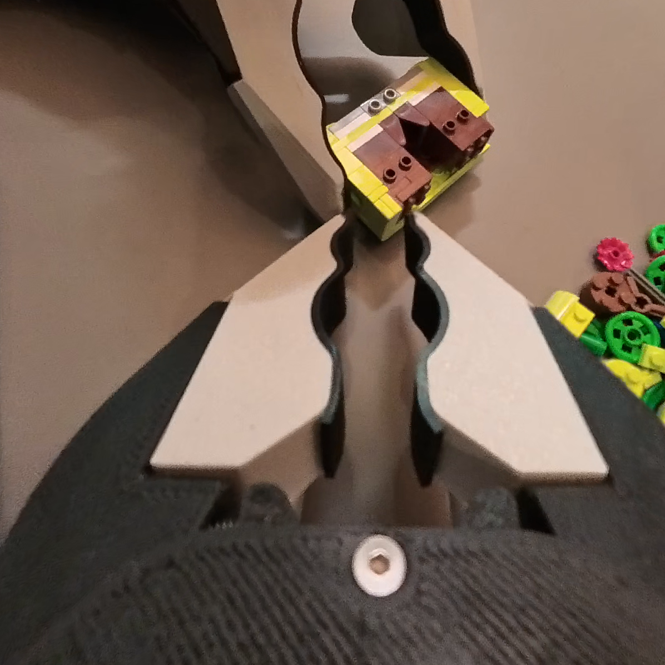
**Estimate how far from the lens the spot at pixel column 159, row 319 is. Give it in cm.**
About 16.9 centimetres.

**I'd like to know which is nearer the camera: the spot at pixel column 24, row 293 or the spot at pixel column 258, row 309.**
The spot at pixel column 258, row 309.

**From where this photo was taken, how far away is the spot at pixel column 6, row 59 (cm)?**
About 19.9 centimetres.

